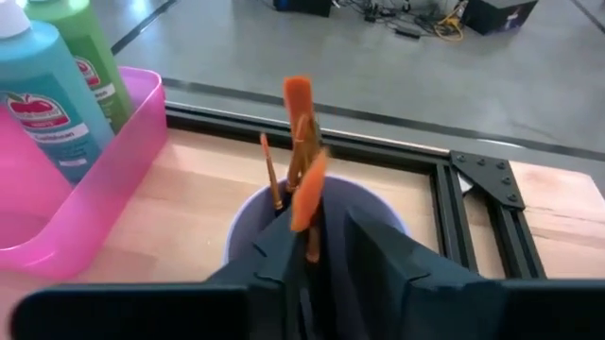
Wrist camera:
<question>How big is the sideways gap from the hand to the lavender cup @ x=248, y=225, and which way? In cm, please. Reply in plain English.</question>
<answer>Seen from the wrist camera, the lavender cup @ x=248, y=225 is offset from the fingertips by 3.3 centimetres to the left.</answer>
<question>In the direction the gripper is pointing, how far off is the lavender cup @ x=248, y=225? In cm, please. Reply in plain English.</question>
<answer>The axial distance from the jaws to the lavender cup @ x=248, y=225 is 1.8 centimetres.</answer>
